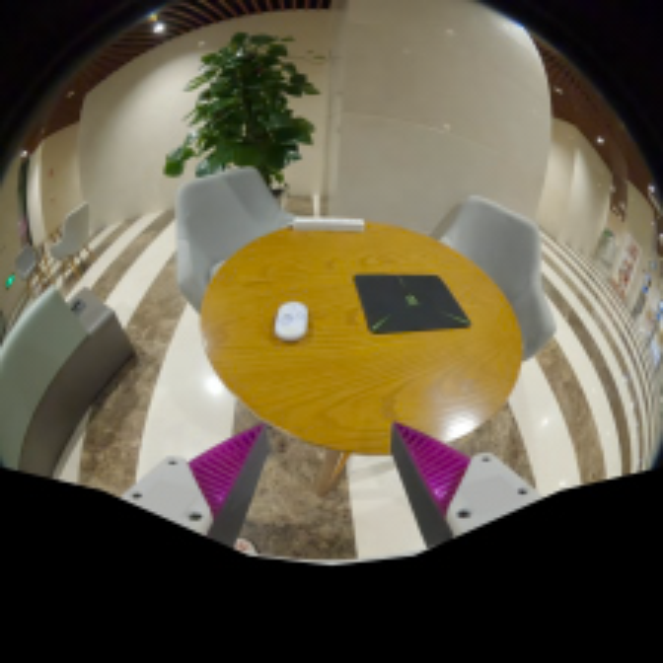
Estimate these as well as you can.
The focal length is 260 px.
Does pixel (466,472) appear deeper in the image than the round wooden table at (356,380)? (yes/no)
No.

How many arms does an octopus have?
Eight arms.

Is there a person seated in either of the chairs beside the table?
No, the chairs are empty.

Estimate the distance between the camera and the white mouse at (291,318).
483 mm.

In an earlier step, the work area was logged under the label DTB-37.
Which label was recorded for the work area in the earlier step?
DTB-37

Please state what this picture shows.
The picture shows a round wooden table with a white mouse and a dark mat on it, viewed from above a gripper with purple fingers.

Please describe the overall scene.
A round wooden table stands in an indoor seating area, with a white mouse, a dark mat and a long white object on top. Grey chairs are placed around it, and a leafy green plant stands behind it near a pale wall. The floor has light and brown stripes, and two gripper fingers with purple parts extend into view from below.

